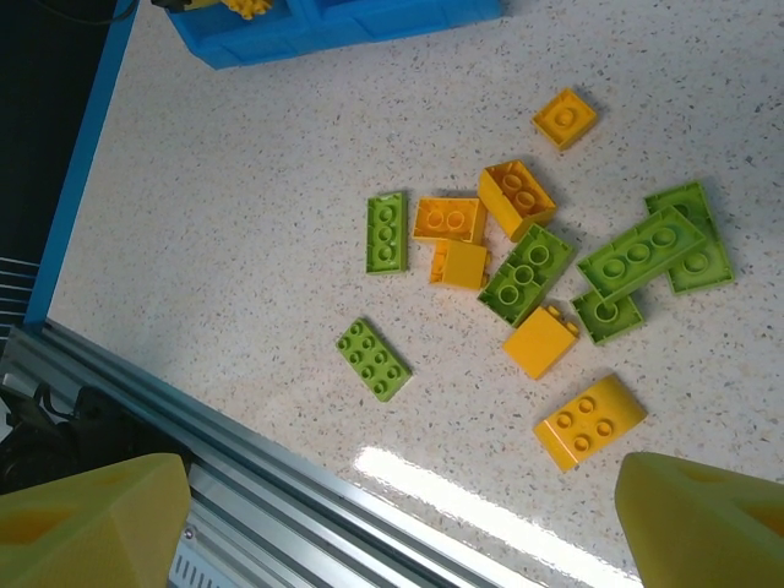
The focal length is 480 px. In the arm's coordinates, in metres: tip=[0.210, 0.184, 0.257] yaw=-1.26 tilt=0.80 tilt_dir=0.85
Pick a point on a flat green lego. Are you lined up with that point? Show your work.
Flat green lego: at (375, 360)
Where the gripper would land if lowered vertically: (575, 420)
Gap right in the image: about -0.144 m
Gap up in the image: about 0.042 m
Image right, in the arm's axes = (cos(yaw), sin(yaw)) = (cos(-1.26), sin(-1.26)) = (0.306, -0.952)
Image up, in the arm's axes = (-sin(yaw), cos(yaw)) = (0.952, 0.306)
Move = gap right * image right + gap up * image up = -0.144 * (0.306, -0.952) + 0.042 * (0.952, 0.306) = (-0.004, 0.150) m
New position = tip + move = (0.210, 0.184) + (-0.004, 0.150) = (0.206, 0.334) m
Distance to move = sqrt((-0.004)^2 + 0.150^2) = 0.150 m
Lined up (within 0.02 m)? 0.150 >= 0.02, so no
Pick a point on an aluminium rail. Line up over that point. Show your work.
Aluminium rail: at (246, 453)
Where the gripper would land if lowered vertically: (575, 420)
Gap right in the image: about -0.291 m
Gap up in the image: about -0.036 m
Image right, in the arm's axes = (cos(yaw), sin(yaw)) = (cos(-1.26), sin(-1.26)) = (0.306, -0.952)
Image up, in the arm's axes = (-sin(yaw), cos(yaw)) = (0.952, 0.306)
Move = gap right * image right + gap up * image up = -0.291 * (0.306, -0.952) + (-0.036) * (0.952, 0.306) = (-0.123, 0.266) m
New position = tip + move = (0.210, 0.184) + (-0.123, 0.266) = (0.087, 0.450) m
Distance to move = sqrt((-0.123)^2 + 0.266^2) = 0.293 m
Already lined up (within 0.02 m)? 0.293 >= 0.02, so no
